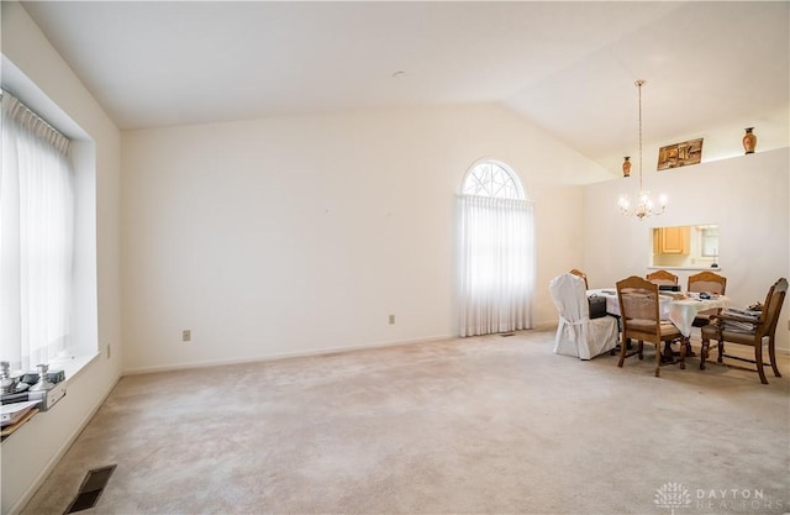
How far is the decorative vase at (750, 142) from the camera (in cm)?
463.7
